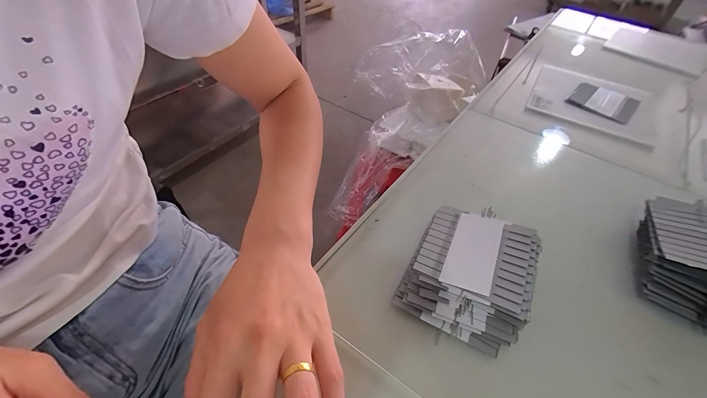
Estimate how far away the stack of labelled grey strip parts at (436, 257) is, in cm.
25.6
